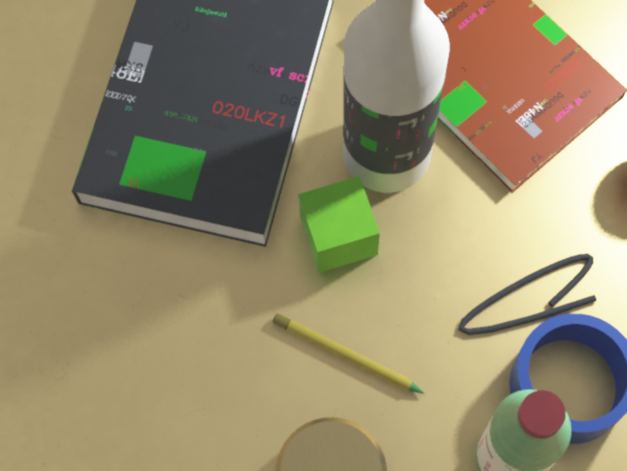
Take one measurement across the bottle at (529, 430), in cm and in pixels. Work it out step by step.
Physical span: about 6.3 cm
Opposite edges: (485, 430), (570, 430)
Apparent span = 570 - 485 = 85 px
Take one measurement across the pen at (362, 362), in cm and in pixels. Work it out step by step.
Physical span: about 13.5 cm
Opposite edges: (274, 318), (423, 393)
Apparent span = sqrt((423 - 274)^2 + (393 - 318)^2) = 167 px
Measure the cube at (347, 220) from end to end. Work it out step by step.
Physical span: about 5.6 cm
Opposite edges: (306, 234), (372, 213)
Apparent span = sqrt((372 - 306)^2 + (234 - 213)^2) = 69 px
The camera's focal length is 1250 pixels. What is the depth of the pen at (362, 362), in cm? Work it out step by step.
Distance from the camera = focal length * physical span / apparent span = 1250 * 13.5 / 167 = 101.0 cm
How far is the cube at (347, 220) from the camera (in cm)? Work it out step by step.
Distance from the camera = focal length * physical span / apparent span = 1250 * 5.6 / 69 = 101.4 cm
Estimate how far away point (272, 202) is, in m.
1.03
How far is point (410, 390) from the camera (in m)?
1.00
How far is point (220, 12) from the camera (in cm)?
109.3
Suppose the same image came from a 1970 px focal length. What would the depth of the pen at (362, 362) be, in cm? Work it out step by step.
Distance from the camera = focal length * physical span / apparent span = 1970 * 13.5 / 167 = 159.3 cm
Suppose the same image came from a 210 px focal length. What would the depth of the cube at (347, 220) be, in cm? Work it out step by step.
Distance from the camera = focal length * physical span / apparent span = 210 * 5.6 / 69 = 17.0 cm
